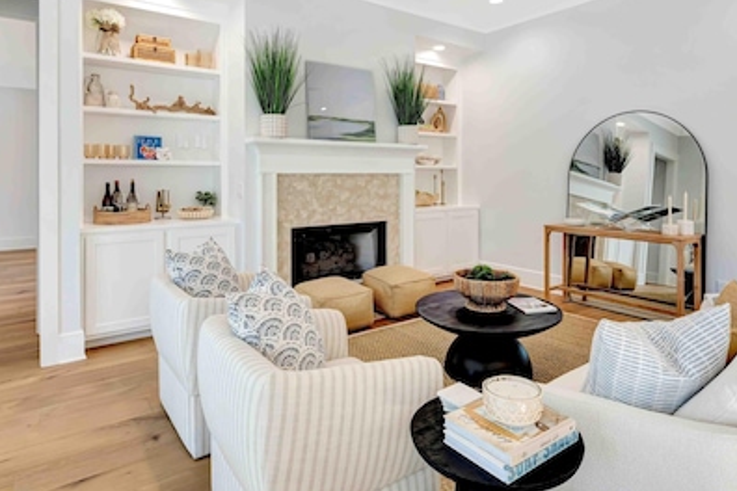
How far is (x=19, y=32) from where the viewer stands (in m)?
5.41

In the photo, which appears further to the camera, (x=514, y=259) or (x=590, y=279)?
(x=514, y=259)

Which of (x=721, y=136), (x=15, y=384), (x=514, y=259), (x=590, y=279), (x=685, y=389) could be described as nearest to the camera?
(x=685, y=389)

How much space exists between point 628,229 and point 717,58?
1.52m

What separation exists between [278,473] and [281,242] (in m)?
3.00

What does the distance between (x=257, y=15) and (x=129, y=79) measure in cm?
116

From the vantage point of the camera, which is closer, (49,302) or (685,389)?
(685,389)

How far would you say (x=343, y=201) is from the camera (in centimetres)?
446

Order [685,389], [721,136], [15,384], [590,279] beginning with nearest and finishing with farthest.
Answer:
[685,389] < [15,384] < [721,136] < [590,279]

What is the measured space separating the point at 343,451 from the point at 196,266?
53.6 inches

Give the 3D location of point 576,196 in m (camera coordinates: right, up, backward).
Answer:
(2.03, 0.51, -4.61)

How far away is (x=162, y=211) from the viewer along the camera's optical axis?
3985mm

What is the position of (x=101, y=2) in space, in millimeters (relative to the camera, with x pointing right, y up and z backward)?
(-2040, 1877, -3574)

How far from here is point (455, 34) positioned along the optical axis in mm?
5064

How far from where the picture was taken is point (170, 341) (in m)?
2.27

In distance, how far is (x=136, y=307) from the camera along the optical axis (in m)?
3.60

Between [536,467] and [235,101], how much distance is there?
3.57m

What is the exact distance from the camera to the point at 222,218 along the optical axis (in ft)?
13.3

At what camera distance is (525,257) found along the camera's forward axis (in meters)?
5.16

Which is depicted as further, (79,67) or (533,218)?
(533,218)

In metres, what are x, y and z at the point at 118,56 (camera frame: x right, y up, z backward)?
(-1.87, 1.44, -3.54)

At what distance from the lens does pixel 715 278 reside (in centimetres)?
381

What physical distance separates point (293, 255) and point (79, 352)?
1.70 m
